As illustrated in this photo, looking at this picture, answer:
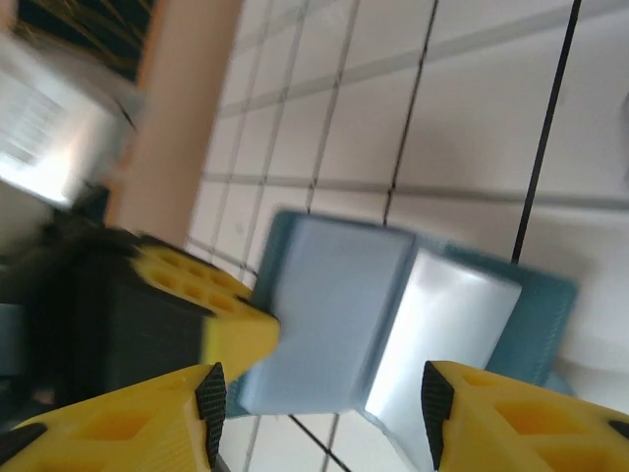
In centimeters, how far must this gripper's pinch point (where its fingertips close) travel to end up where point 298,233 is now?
8.0

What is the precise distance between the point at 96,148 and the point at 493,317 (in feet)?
0.545

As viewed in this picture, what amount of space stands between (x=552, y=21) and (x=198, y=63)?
1.884 ft

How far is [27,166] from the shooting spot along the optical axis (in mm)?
114

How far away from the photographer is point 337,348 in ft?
0.609

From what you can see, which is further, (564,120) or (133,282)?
(564,120)

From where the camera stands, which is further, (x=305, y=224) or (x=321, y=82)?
(x=321, y=82)

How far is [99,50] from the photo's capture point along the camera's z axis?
0.573m

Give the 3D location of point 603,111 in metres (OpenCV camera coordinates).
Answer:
(0.139, -0.062, 0.185)

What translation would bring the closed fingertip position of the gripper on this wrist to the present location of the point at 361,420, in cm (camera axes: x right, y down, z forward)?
(3.1, 9.1, 17.5)

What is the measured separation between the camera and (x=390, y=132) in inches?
11.70

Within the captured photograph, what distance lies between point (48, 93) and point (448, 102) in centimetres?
22.8

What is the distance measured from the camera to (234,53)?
1.959 feet

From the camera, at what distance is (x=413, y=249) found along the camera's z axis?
187 mm

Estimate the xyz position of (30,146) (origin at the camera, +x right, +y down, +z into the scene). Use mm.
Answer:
(-83, -28, 112)

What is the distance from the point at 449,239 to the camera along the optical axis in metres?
0.240

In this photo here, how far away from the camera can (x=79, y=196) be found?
121 mm

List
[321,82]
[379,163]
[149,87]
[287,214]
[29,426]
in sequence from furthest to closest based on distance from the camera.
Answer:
[149,87] > [321,82] > [379,163] > [287,214] > [29,426]

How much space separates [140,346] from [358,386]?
0.362ft

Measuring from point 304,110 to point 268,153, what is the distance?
0.070 m

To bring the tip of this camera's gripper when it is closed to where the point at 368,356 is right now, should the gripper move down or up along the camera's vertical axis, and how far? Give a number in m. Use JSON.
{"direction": "down", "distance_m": 0.024}

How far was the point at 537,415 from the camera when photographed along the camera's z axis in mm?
69

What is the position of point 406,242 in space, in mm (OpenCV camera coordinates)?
(44, 1, 184)

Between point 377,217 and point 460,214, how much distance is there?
6.9 cm

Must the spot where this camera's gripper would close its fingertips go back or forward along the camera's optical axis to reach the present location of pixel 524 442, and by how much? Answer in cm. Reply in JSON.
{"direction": "back", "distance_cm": 3.6}

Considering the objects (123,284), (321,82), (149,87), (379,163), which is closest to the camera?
(123,284)

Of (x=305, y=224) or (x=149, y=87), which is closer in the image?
(x=305, y=224)
